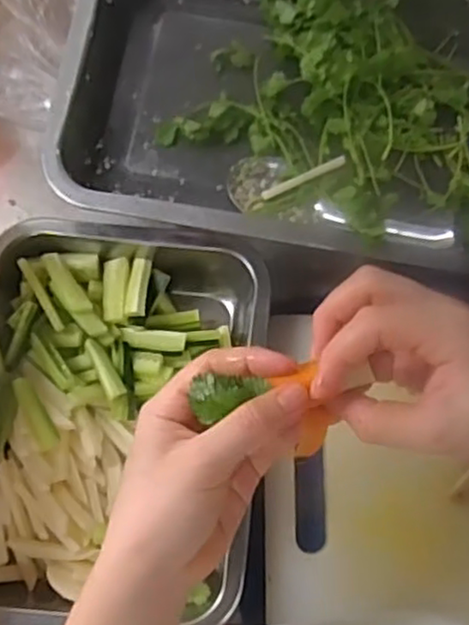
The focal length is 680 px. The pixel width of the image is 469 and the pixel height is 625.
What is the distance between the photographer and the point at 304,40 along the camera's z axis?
0.488 meters

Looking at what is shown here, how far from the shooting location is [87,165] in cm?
48.2

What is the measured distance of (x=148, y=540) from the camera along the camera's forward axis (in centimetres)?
28.3

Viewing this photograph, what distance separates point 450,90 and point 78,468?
356mm

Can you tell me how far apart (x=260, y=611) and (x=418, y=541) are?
0.114 metres

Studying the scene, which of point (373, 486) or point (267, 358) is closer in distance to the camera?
point (267, 358)

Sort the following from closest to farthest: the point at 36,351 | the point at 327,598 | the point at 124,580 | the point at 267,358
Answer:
the point at 124,580 → the point at 267,358 → the point at 327,598 → the point at 36,351

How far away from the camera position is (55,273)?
0.472 meters

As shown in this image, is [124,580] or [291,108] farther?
[291,108]

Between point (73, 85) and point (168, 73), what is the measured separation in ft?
0.242

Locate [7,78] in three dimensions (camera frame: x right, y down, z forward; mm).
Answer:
(-168, -170, 546)

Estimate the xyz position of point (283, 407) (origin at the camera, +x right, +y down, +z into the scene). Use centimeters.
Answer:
(2.1, 4.2, 29.3)

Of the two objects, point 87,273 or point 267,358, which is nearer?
point 267,358

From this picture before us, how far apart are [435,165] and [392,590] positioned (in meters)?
0.287

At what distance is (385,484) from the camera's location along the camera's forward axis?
43.8cm

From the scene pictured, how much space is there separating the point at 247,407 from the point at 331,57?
287 mm

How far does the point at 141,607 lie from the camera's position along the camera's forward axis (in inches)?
11.23

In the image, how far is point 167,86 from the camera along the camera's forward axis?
506 millimetres

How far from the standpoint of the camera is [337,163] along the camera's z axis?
46.9 centimetres

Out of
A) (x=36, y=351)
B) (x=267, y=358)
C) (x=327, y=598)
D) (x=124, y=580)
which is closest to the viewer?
(x=124, y=580)

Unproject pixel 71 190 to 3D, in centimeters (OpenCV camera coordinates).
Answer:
(-10.1, -7.4, 44.7)

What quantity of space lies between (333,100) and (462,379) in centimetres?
25.6

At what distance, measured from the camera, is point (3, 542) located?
1.413ft
